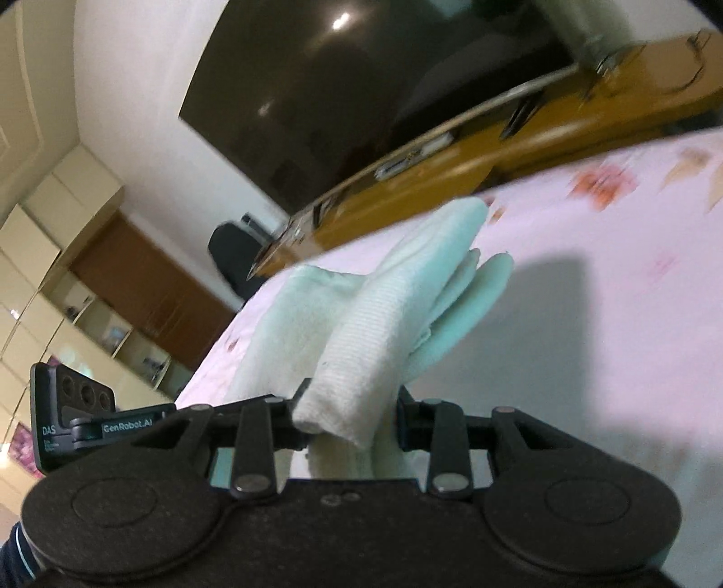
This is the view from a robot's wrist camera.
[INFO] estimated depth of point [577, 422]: 14.1 cm
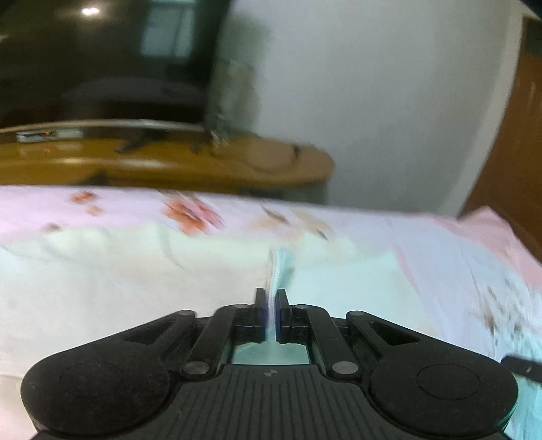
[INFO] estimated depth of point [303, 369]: 6.1 cm
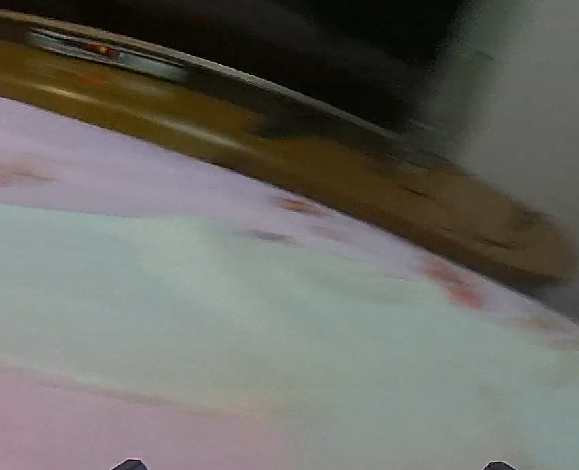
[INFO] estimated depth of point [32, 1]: 74.6 cm
